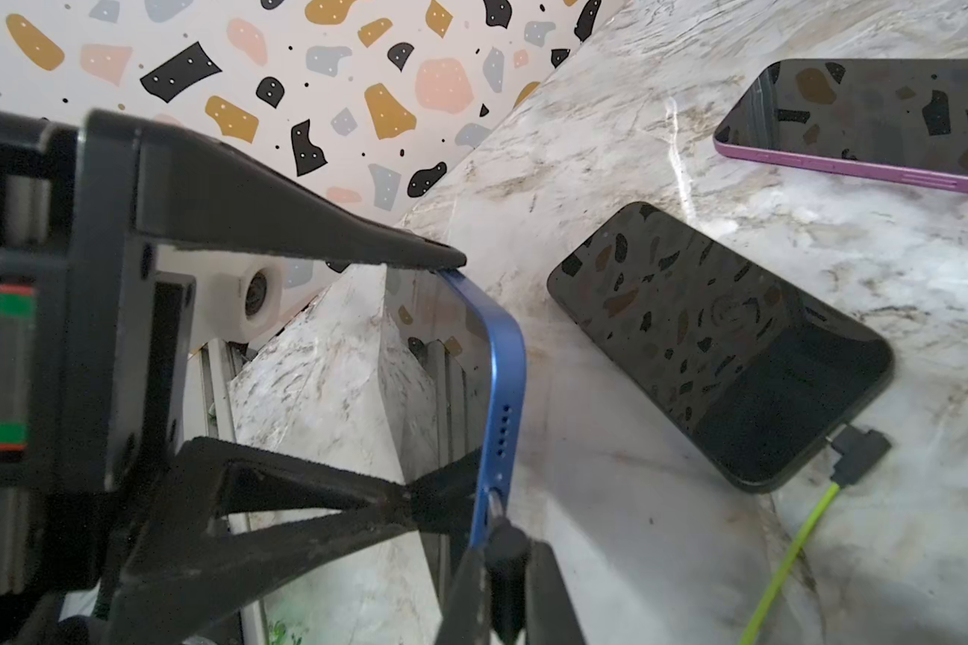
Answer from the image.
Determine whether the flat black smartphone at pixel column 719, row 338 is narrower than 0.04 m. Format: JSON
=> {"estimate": false}
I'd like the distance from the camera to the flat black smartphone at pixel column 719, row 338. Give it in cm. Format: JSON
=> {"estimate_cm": 20.5}
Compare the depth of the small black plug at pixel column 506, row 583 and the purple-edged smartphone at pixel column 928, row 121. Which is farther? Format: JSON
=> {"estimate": "purple-edged smartphone"}
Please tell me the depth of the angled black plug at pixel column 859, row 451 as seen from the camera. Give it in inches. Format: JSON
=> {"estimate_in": 6.2}
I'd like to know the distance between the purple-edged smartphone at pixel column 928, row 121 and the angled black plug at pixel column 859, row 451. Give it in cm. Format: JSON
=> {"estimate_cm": 14.9}
